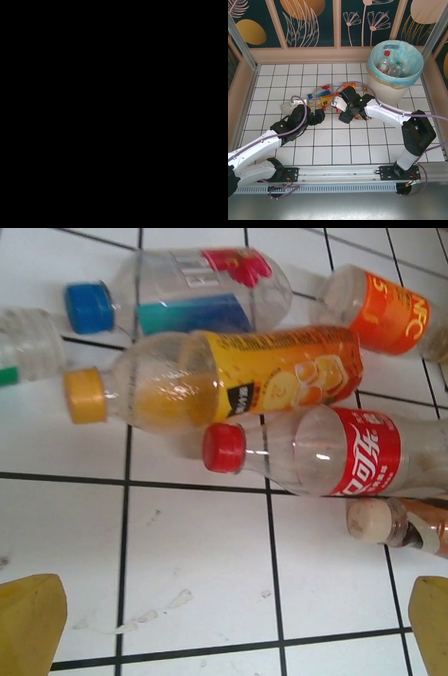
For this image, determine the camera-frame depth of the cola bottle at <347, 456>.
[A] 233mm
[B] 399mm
A
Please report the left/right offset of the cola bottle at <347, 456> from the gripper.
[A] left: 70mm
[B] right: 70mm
B
